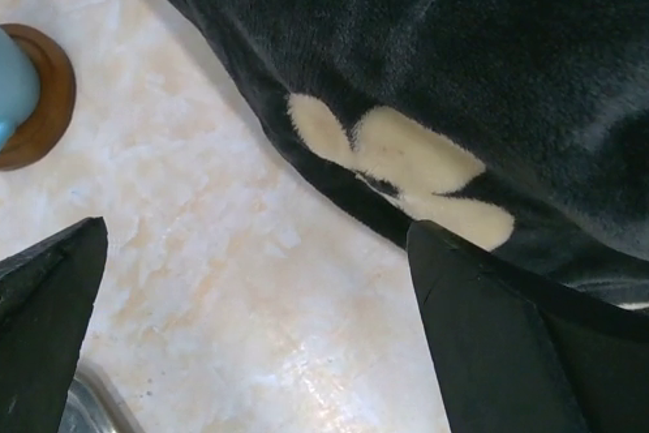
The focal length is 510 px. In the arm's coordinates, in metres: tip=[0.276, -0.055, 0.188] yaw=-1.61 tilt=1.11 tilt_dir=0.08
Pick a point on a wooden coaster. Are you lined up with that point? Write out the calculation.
Wooden coaster: at (42, 131)
Where the gripper would land, going straight down: (321, 251)
Gap right in the image ≈ -0.191 m
Gap up in the image ≈ 0.082 m
Image right, in the arm's axes = (cos(yaw), sin(yaw)) = (cos(-1.61), sin(-1.61)) = (-0.039, -0.999)
Image up, in the arm's axes = (-sin(yaw), cos(yaw)) = (0.999, -0.039)
Move = gap right × image right + gap up × image up = -0.191 × (-0.039, -0.999) + 0.082 × (0.999, -0.039) = (0.089, 0.188) m
New position = tip + move = (0.276, -0.055) + (0.089, 0.188) = (0.365, 0.133) m
Distance to move = √(0.089² + 0.188²) = 0.208 m
Lined up (within 0.02 m)? 0.208 ≥ 0.02, so no
